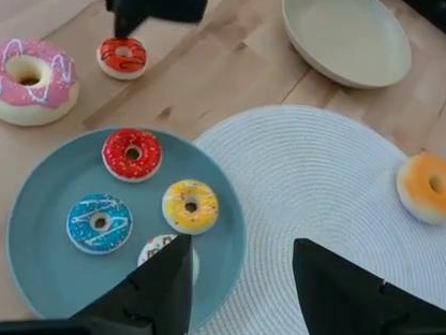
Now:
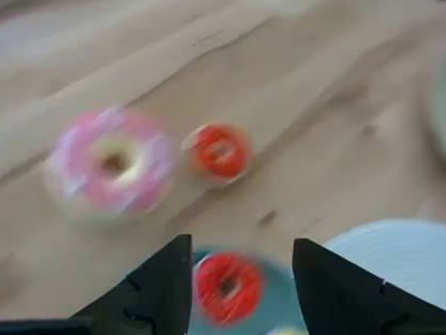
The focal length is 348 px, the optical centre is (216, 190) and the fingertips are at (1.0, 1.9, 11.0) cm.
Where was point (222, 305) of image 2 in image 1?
[129, 167]
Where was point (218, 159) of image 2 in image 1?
[122, 60]
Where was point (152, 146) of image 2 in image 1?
[57, 60]
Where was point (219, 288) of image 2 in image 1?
[125, 154]
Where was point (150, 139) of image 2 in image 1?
[54, 56]
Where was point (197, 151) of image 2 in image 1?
[101, 59]
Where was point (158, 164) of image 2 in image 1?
[64, 71]
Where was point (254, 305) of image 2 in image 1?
[157, 164]
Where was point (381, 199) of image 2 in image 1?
[257, 93]
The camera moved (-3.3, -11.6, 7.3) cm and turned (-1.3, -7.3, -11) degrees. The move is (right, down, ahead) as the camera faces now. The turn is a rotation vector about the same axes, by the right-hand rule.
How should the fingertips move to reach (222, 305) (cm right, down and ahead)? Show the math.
Match in image 1: (129, 167)
Lens distortion: small
With the camera's turn undone = (129, 167) rotated by (1.3, 7.3, 11) degrees = (181, 148)
Disparity in y = 148 - 305 = -157 px
Pixels from centre = 148 - 190 = -42 px
Depth = (focal length * move down - pixels from centre * move ahead) / disparity = (348 * (-11.6) - (-42) * 7.3) / (-157) = (-4036.8 - (-306.6)) / (-157) = -3730.2 / (-157) = 23.8 cm
Right of the camera = (x - centre x) * depth / focal length = (222 - 216) * 23.8 / 348 = 0.4 cm
Down from the camera = (y - centre y) * depth / focal length = (305 - 190) * 23.8 / 348 = 7.9 cm
From the fingertips = (right, down, depth) - fingertips = (0.4, 7.9, 23.8) - (1.0, 1.9, 11.0) = (-0.6, 6.0, 12.8) cm
Between the fingers? no
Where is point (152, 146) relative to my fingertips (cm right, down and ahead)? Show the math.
Match in image 1: (57, 60)
Lens distortion: small
With the camera's turn undone = (57, 60) rotated by (1.3, 7.3, 11) degrees = (133, 34)
Disparity in y = 34 - 146 = -112 px
Pixels from centre = 34 - 190 = -156 px
Depth = (focal length * move down - pixels from centre * move ahead) / disparity = (348 * (-11.6) - (-156) * 7.3) / (-112) = (-4036.8 - (-1138.8)) / (-112) = -2898 / (-112) = 25.9 cm
Right of the camera = (x - centre x) * depth / focal length = (152 - 216) * 25.9 / 348 = -4.8 cm
Down from the camera = (y - centre y) * depth / focal length = (146 - 190) * 25.9 / 348 = -3.3 cm
From the fingertips = (right, down, depth) - fingertips = (-4.8, -3.3, 25.9) - (1.0, 1.9, 11.0) = (-5.8, -5.2, 14.9) cm
Between the fingers? no
